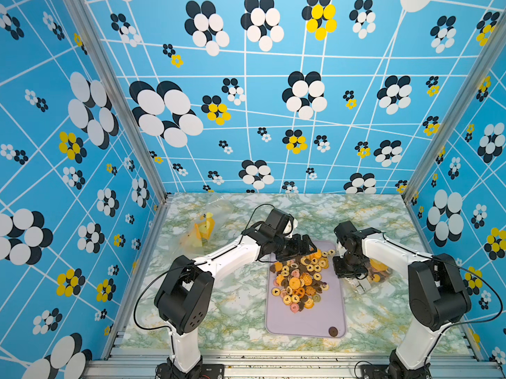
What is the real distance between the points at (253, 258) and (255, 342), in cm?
34.8
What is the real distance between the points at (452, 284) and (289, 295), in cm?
50.8
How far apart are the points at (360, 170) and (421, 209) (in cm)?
33.1
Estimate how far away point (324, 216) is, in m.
1.156
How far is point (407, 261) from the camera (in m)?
0.540
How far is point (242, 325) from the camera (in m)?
0.855
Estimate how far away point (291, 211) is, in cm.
117.1
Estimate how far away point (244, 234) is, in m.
0.660
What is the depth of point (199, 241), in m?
0.987
